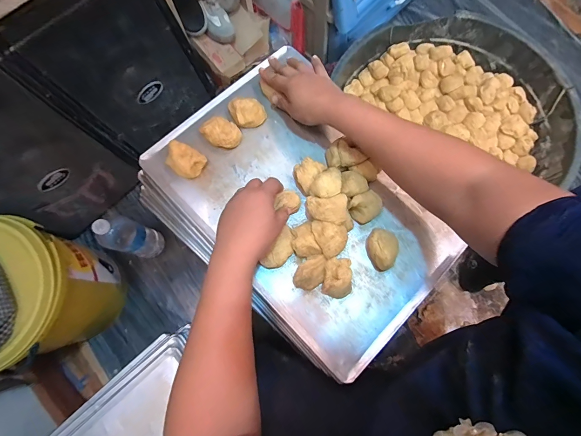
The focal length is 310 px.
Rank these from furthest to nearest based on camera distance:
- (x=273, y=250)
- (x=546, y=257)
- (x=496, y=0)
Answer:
1. (x=496, y=0)
2. (x=273, y=250)
3. (x=546, y=257)

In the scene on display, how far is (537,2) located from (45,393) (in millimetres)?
1859

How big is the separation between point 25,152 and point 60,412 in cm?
57.6

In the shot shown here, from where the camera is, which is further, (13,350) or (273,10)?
(273,10)

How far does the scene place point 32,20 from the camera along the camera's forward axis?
51.0 centimetres

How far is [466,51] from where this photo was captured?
33.08 inches

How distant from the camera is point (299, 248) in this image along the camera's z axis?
0.436 meters

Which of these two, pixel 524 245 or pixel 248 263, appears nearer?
pixel 524 245

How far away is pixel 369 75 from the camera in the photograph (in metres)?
0.853

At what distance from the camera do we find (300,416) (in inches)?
15.03

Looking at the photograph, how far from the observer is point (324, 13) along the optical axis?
0.791 m

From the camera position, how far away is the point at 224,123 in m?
0.484

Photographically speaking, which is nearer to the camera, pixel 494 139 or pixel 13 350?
pixel 13 350

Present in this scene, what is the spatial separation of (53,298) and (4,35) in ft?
1.494

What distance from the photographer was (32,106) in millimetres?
600

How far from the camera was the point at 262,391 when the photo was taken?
0.390 metres

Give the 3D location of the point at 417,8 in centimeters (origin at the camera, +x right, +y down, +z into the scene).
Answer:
(45.5, -75.0, 105.6)

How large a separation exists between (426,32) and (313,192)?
727 millimetres

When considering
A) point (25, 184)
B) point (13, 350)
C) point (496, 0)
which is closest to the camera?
point (13, 350)

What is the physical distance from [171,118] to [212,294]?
0.650 metres

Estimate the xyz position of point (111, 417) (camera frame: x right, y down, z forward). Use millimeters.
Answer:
(-308, 344, 566)

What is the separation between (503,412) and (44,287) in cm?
70.4

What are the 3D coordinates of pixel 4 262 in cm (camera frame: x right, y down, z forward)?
(-51.9, 8.1, 59.7)
